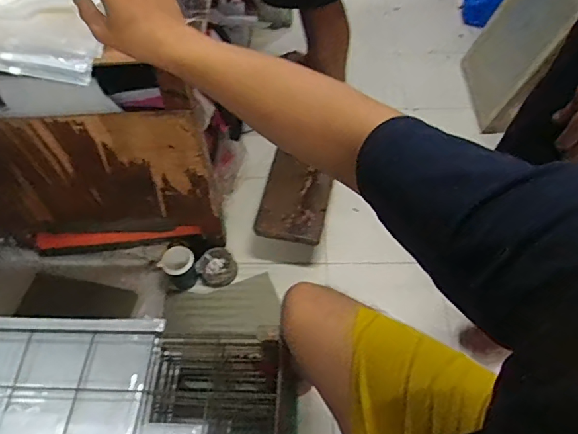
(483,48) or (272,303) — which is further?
(483,48)

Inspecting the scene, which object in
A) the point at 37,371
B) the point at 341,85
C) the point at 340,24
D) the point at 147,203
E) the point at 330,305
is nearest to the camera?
the point at 341,85

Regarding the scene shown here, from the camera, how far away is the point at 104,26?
18.16 inches

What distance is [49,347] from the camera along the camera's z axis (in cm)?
76.9

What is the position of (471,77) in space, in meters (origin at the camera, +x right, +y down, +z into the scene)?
(0.570, -0.435, 1.480)

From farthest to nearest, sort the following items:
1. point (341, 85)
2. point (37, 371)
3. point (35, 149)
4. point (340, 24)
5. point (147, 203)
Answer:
point (340, 24) → point (147, 203) → point (35, 149) → point (37, 371) → point (341, 85)

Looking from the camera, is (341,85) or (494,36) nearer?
(341,85)

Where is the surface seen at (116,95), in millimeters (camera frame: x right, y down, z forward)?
(-324, -228, 890)

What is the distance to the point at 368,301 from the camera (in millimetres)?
1223

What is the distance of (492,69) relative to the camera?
1.416 meters

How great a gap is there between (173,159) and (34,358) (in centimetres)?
45.1

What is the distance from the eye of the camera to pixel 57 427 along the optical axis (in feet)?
2.308

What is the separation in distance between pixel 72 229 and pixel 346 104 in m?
1.017

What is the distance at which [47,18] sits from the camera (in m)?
0.553

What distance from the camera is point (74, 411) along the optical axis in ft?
2.358

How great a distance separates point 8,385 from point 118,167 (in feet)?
1.529

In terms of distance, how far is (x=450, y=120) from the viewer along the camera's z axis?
5.551 ft

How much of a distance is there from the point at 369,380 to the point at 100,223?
855mm

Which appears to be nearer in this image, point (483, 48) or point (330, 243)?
point (330, 243)

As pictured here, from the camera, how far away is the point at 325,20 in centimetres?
130.0

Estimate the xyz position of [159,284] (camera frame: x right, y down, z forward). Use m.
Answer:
(-0.331, 0.172, 1.211)

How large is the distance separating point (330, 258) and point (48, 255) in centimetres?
74.4

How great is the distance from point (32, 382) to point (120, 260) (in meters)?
0.540
